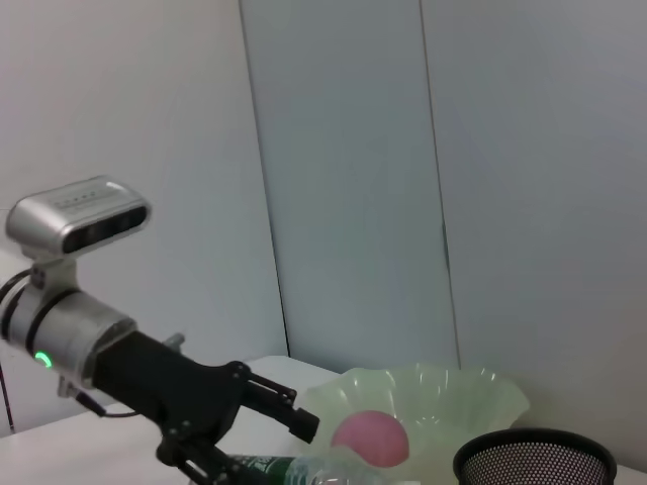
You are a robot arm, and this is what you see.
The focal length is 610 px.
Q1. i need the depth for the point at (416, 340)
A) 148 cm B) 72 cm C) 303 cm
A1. B

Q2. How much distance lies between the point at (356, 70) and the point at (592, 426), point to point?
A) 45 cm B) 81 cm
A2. A

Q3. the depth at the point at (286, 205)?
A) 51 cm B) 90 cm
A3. B

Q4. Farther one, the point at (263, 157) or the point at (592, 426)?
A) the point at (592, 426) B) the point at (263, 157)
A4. B

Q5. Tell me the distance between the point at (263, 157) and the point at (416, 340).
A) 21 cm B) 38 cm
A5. B

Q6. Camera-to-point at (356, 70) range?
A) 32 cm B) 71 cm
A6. B

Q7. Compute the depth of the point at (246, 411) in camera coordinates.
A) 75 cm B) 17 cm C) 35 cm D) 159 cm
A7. A

